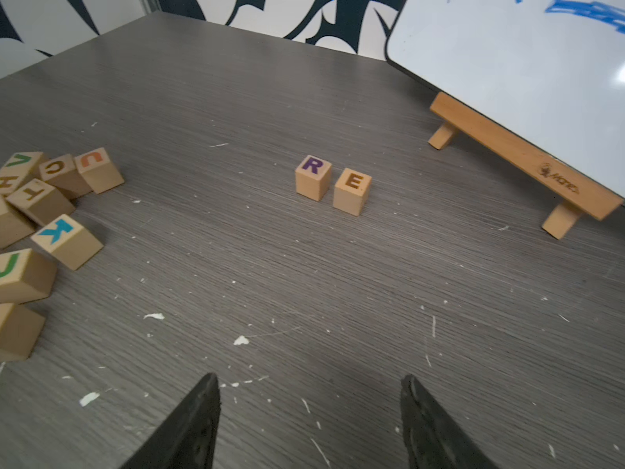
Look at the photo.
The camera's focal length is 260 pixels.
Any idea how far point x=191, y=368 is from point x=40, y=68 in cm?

I get 62 cm.

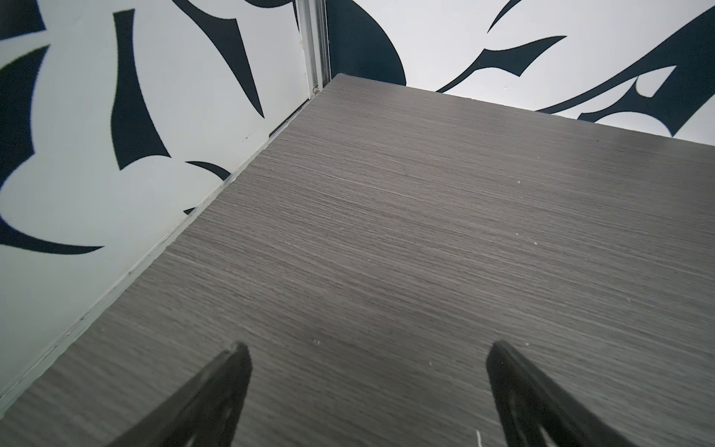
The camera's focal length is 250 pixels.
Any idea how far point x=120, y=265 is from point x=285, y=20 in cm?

I get 36 cm.

